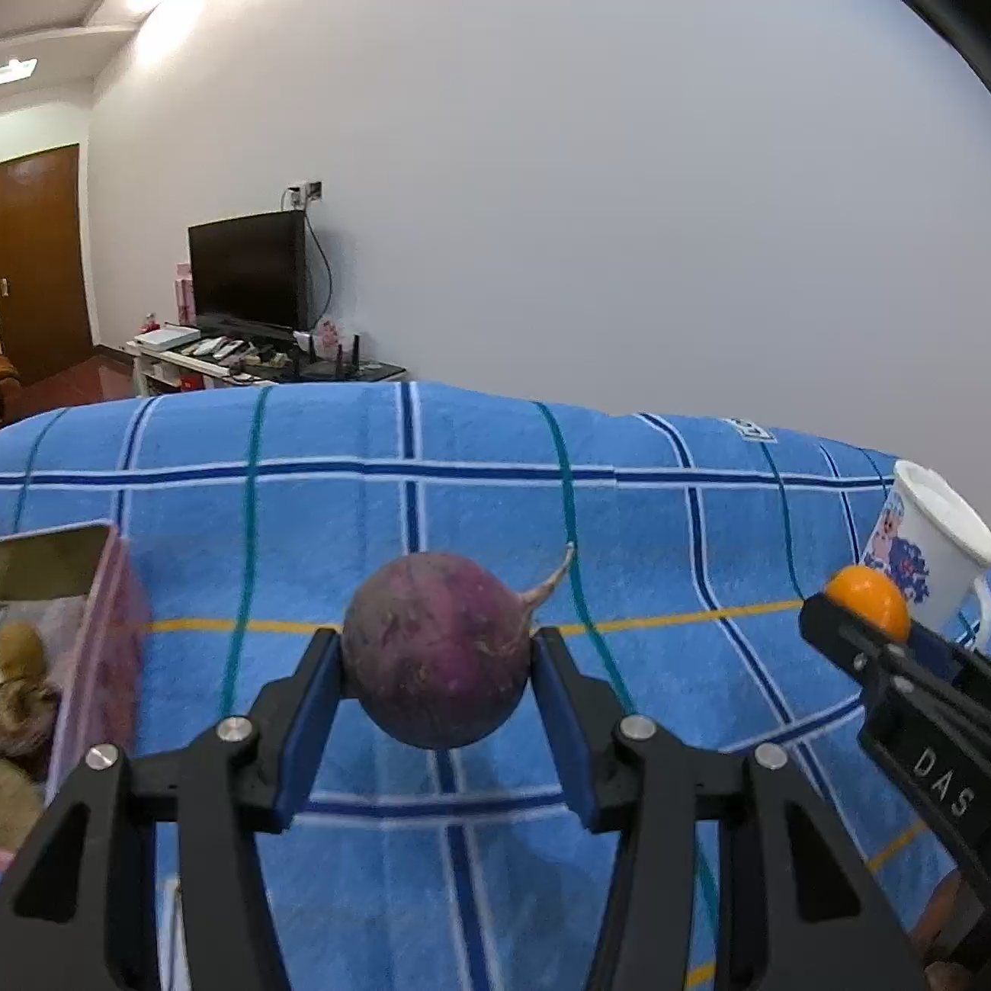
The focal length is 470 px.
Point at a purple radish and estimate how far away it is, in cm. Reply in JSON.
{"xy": [439, 649], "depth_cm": 9.8}
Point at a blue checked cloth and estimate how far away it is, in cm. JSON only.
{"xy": [679, 534], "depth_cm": 23.0}
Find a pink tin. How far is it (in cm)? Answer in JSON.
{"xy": [104, 633], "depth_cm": 13.4}
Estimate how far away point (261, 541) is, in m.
0.213
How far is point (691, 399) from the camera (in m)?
1.017
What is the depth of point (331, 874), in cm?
10.9
